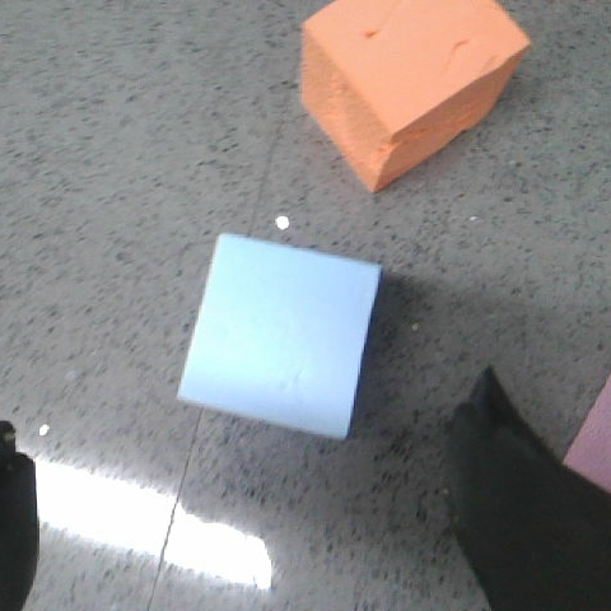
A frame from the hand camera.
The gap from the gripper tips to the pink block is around 17.5 cm.
